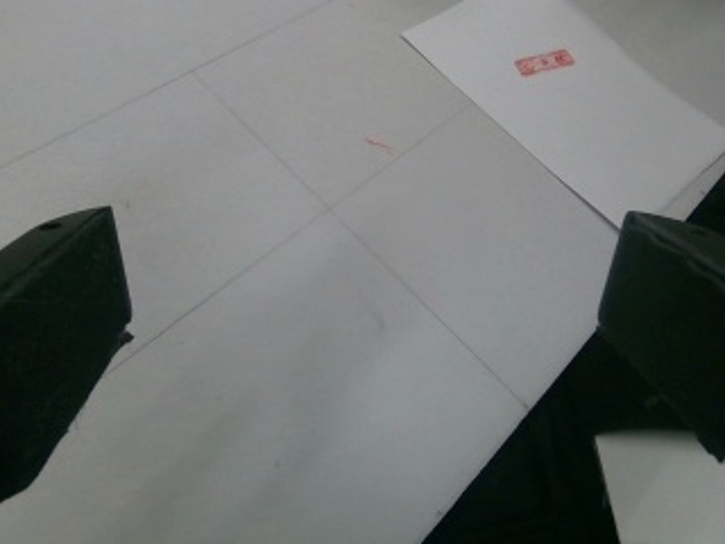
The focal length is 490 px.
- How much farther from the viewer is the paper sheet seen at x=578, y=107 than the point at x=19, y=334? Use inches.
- 7.7 inches
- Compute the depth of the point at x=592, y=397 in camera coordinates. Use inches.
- 9.0 inches
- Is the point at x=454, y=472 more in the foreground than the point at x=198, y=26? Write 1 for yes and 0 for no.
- 1
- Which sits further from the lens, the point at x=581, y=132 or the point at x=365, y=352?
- the point at x=581, y=132
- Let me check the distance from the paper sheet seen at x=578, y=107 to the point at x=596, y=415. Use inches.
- 6.0 inches
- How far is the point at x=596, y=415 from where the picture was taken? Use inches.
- 8.9 inches
